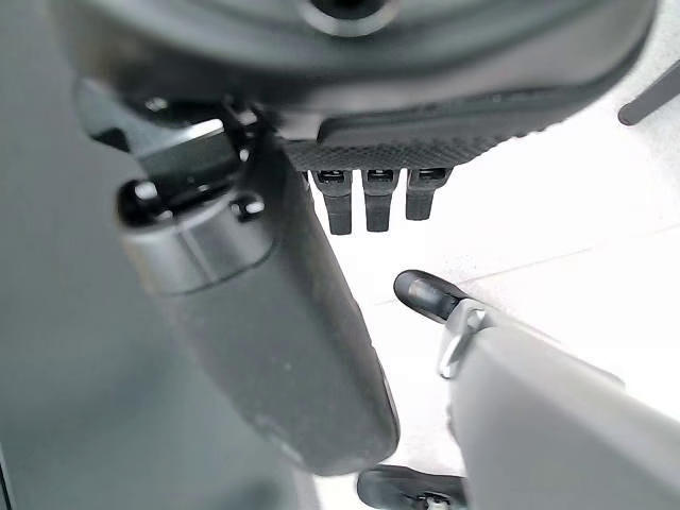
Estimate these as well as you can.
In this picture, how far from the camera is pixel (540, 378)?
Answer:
It's roughly 11.5cm from the lens.
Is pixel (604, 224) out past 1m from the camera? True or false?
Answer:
false
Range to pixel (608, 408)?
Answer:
I'd say 9.5cm.
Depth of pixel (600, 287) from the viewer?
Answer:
47.8cm from the camera.
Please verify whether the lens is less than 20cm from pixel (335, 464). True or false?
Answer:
true
